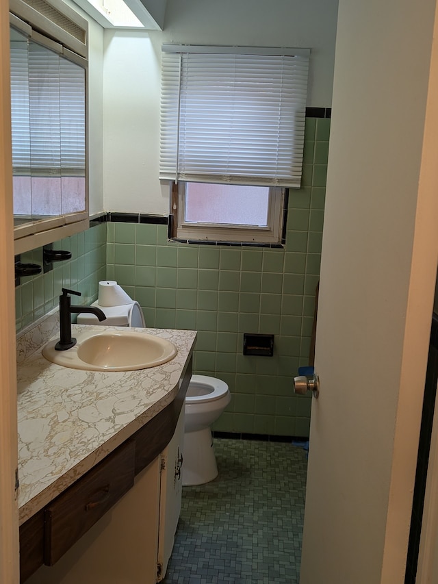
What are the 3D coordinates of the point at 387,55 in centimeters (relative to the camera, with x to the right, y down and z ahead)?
(28, -39, 99)

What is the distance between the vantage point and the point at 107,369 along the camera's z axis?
2041 mm

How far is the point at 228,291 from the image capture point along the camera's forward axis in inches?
136

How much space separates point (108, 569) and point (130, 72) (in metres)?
2.47

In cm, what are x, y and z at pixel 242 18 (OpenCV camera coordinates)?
(13, -146, 319)

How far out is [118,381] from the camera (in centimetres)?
196

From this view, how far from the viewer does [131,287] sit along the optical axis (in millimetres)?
3494

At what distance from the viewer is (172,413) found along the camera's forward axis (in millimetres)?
2051

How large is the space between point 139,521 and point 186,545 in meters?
0.64

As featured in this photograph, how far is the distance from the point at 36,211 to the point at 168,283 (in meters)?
1.73

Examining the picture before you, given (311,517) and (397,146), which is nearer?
(397,146)

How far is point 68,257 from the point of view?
7.86ft

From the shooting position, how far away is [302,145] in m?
3.28

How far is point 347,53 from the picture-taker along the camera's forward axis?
1309mm

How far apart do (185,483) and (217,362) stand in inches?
29.5

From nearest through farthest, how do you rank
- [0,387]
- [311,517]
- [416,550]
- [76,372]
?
[0,387]
[416,550]
[311,517]
[76,372]

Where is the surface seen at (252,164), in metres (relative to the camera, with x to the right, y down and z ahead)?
(0.18, -0.70, 3.31)

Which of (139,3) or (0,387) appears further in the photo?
(139,3)

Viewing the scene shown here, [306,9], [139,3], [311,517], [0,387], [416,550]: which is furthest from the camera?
[306,9]

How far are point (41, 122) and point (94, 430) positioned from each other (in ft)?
3.09

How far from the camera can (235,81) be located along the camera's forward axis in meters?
3.23

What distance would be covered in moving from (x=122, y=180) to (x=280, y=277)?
1.05 m
